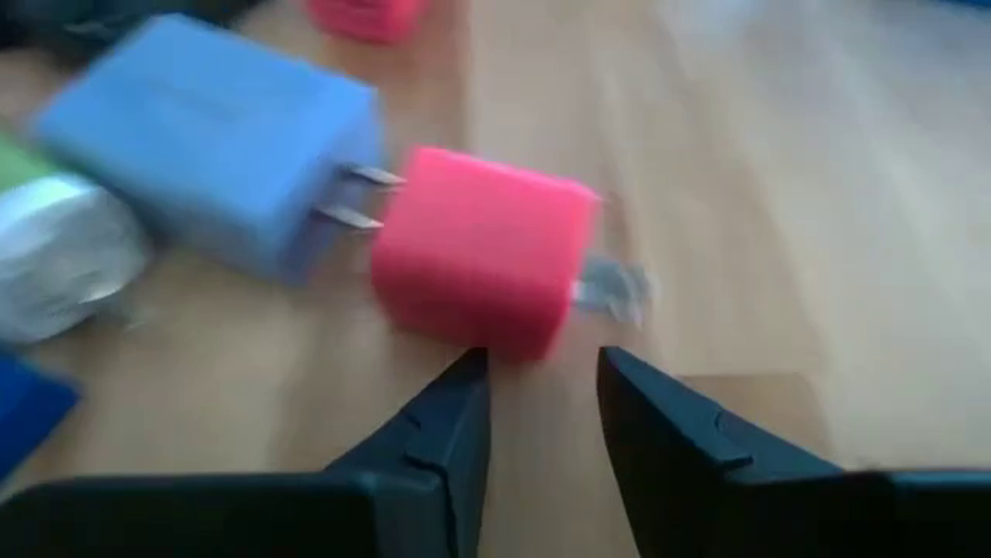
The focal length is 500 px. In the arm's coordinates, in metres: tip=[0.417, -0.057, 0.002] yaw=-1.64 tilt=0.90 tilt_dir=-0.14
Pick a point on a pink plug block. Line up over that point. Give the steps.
Pink plug block: at (483, 247)
Going straight down, the gripper lands at: (552, 365)
Offset right in the image ~ -0.017 m
Offset up in the image ~ 0.014 m
Image right, in the arm's axes = (cos(yaw), sin(yaw)) = (cos(-1.64), sin(-1.64)) = (-0.069, -0.998)
Image up, in the arm's axes = (-sin(yaw), cos(yaw)) = (0.998, -0.069)
Move = offset right * image right + offset up * image up = -0.017 * (-0.069, -0.998) + 0.014 * (0.998, -0.069) = (0.015, 0.016) m
Target = tip + move = (0.417, -0.057) + (0.015, 0.016) = (0.432, -0.041) m
Distance to move = sqrt(0.015**2 + 0.016**2) = 0.022 m
Lined up already (within 0.02 m)? 0.022 >= 0.02, so no
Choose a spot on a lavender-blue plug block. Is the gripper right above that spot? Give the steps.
Lavender-blue plug block: at (217, 148)
Going straight down, the gripper lands at: (552, 365)
Offset right in the image ~ -0.075 m
Offset up in the image ~ 0.038 m
Image right, in the arm's axes = (cos(yaw), sin(yaw)) = (cos(-1.64), sin(-1.64)) = (-0.069, -0.998)
Image up, in the arm's axes = (-sin(yaw), cos(yaw)) = (0.998, -0.069)
Move = offset right * image right + offset up * image up = -0.075 * (-0.069, -0.998) + 0.038 * (0.998, -0.069) = (0.043, 0.072) m
Target = tip + move = (0.417, -0.057) + (0.043, 0.072) = (0.460, 0.015) m
Distance to move = sqrt(0.043**2 + 0.072**2) = 0.084 m
Lined up (within 0.02 m)? 0.084 >= 0.02, so no
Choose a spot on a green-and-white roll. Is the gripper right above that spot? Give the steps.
Green-and-white roll: at (45, 247)
Going straight down, the gripper lands at: (552, 365)
Offset right in the image ~ -0.100 m
Offset up in the image ~ 0.013 m
Image right, in the arm's axes = (cos(yaw), sin(yaw)) = (cos(-1.64), sin(-1.64)) = (-0.069, -0.998)
Image up, in the arm's axes = (-sin(yaw), cos(yaw)) = (0.998, -0.069)
Move = offset right * image right + offset up * image up = -0.100 * (-0.069, -0.998) + 0.013 * (0.998, -0.069) = (0.020, 0.099) m
Target = tip + move = (0.417, -0.057) + (0.020, 0.099) = (0.437, 0.042) m
Distance to move = sqrt(0.020**2 + 0.099**2) = 0.101 m
Lined up (within 0.02 m)? 0.101 >= 0.02, so no
